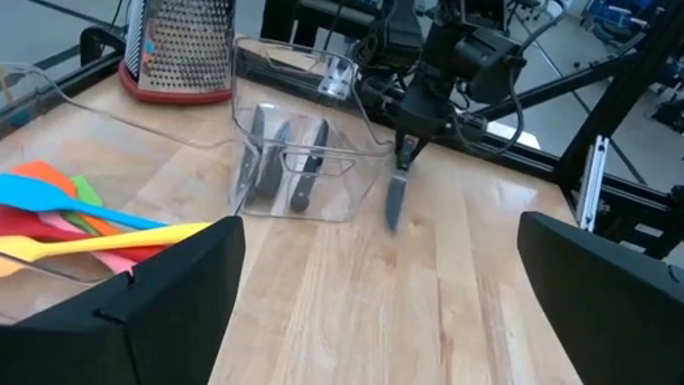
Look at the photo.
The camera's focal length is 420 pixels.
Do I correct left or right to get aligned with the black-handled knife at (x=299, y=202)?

Left.

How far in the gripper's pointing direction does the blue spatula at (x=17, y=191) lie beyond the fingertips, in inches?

9.0 in.

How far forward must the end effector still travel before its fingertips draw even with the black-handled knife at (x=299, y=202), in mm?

308 mm.

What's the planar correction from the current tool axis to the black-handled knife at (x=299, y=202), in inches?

2.1 in to the left / 5.8 in down.

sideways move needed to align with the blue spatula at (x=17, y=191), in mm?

286 mm to the left.

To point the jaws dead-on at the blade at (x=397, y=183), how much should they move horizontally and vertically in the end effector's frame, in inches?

2.5 in to the right / 6.5 in down.

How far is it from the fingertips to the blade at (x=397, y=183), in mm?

442 mm.

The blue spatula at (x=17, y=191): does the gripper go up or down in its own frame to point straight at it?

Down.

